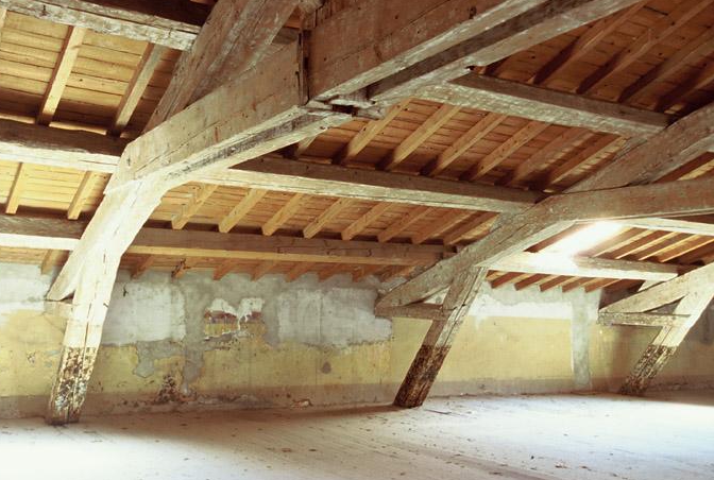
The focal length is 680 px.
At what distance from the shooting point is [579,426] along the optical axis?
7138 millimetres

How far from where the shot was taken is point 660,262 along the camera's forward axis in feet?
31.9

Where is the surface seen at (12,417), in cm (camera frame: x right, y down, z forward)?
(-336, 173, 663)

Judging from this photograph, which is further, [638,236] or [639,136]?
[638,236]

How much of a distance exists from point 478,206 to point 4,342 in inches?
191

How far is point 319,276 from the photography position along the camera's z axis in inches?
339

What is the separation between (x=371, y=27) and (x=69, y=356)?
16.4 ft

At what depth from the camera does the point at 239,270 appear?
8095 mm

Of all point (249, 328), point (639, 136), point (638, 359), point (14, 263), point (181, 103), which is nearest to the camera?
point (181, 103)

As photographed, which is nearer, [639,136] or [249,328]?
[639,136]

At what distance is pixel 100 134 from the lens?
476 cm

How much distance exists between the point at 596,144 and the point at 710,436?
3125mm

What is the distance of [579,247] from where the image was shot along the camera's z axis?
879 centimetres

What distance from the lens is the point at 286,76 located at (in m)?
2.74

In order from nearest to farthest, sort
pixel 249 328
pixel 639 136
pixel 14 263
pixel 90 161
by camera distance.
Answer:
pixel 90 161, pixel 639 136, pixel 14 263, pixel 249 328

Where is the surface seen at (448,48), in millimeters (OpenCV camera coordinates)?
(311, -649, 2290)

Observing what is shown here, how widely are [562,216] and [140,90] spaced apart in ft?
12.8

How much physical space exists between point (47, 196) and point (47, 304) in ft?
5.09

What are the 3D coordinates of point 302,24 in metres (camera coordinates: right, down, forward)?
(-0.21, -0.84, 2.65)

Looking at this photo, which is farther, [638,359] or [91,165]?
[638,359]

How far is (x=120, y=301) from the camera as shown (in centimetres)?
740

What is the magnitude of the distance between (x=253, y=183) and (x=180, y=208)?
4.60 ft

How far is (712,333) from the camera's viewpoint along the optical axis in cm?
1193
